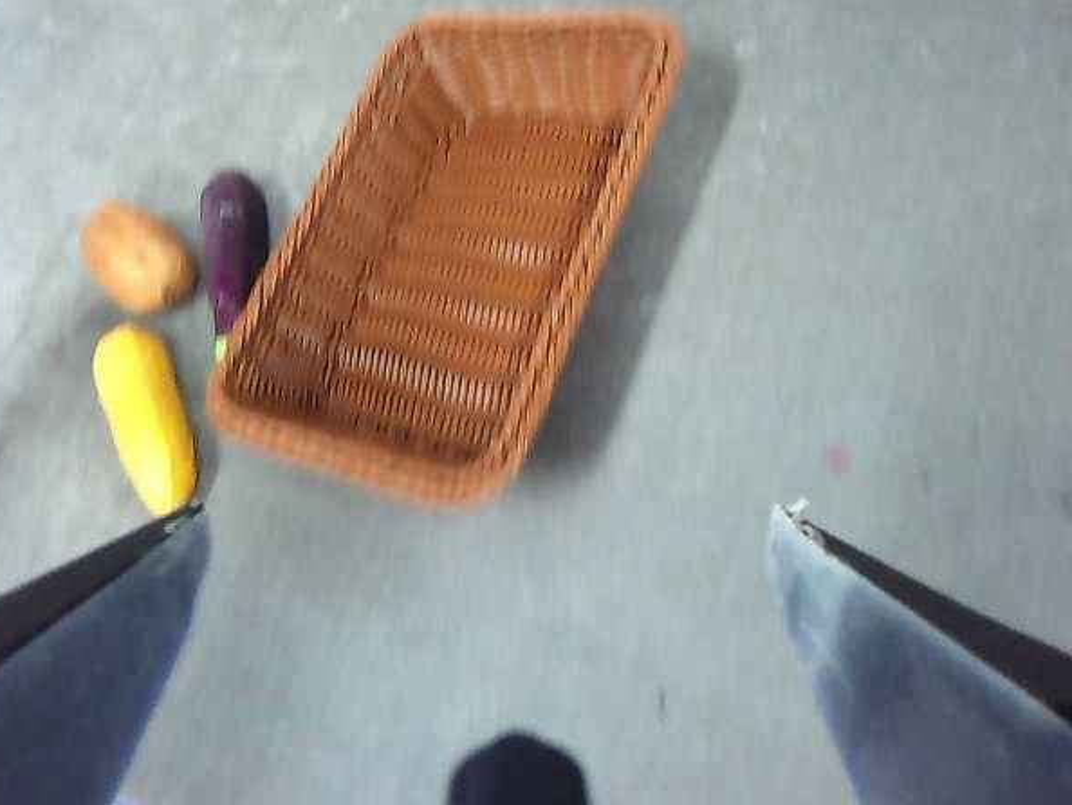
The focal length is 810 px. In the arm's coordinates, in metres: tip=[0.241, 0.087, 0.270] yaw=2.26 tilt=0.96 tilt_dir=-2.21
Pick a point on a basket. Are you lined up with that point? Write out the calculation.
Basket: pixel (450, 248)
Going straight down, the gripper lands at: (701, 738)
Error right in the picture ≈ -0.118 m
Error up in the picture ≈ 0.276 m
Picture right, in the arm's axes = (cos(yaw), sin(yaw)) = (cos(2.26), sin(2.26)) = (-0.636, 0.772)
Picture up, in the arm's axes = (-sin(yaw), cos(yaw)) = (-0.772, -0.636)
Move = error right × picture right + error up × picture up = -0.118 × (-0.636, 0.772) + 0.276 × (-0.772, -0.636) = (-0.138, -0.267) m
Target = tip + move = (0.241, 0.087) + (-0.138, -0.267) = (0.103, -0.180) m
Length of the move = √((-0.138)² + (-0.267)²) = 0.301 m
Lined up (within 0.02 m)? 0.301 ≥ 0.02, so no
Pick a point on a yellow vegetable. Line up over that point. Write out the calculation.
Yellow vegetable: pixel (145, 416)
Going straight down, the gripper lands at: (701, 738)
Error right in the picture ≈ -0.306 m
Error up in the picture ≈ 0.184 m
Picture right, in the arm's axes = (cos(yaw), sin(yaw)) = (cos(2.26), sin(2.26)) = (-0.636, 0.772)
Picture up, in the arm's axes = (-sin(yaw), cos(yaw)) = (-0.772, -0.636)
Move = error right × picture right + error up × picture up = -0.306 × (-0.636, 0.772) + 0.184 × (-0.772, -0.636) = (0.053, -0.353) m
Target = tip + move = (0.241, 0.087) + (0.053, -0.353) = (0.294, -0.266) m
Length of the move = √(0.053² + (-0.353)²) = 0.357 m
Lined up before moving (within 0.02 m)? 0.357 ≥ 0.02, so no
